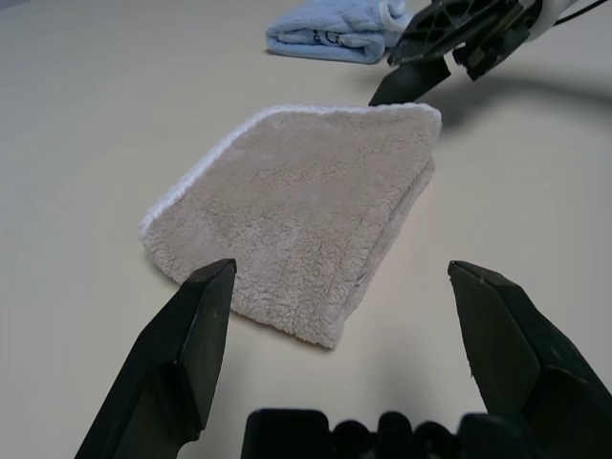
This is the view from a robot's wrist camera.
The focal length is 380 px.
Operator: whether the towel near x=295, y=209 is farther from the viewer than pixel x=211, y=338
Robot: Yes.
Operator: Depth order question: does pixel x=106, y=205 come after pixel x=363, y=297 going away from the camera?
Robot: Yes.
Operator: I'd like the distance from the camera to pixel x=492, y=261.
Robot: About 22.2 centimeters.
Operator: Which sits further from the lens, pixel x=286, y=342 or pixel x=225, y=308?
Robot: Pixel x=286, y=342.
